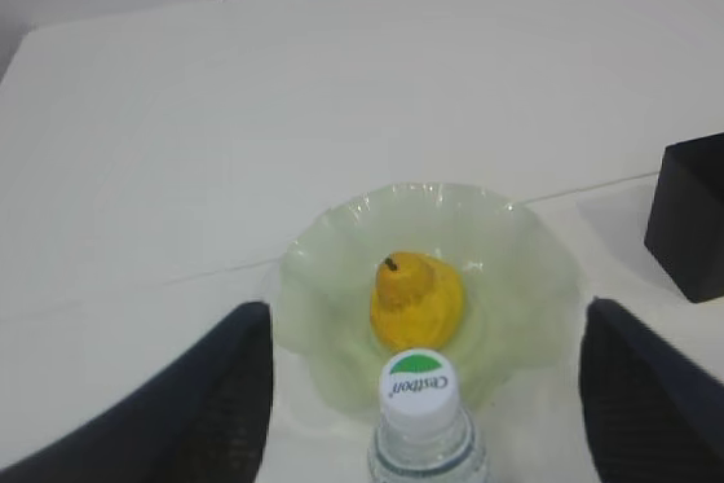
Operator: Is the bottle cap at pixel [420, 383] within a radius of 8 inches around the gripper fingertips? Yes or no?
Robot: Yes.
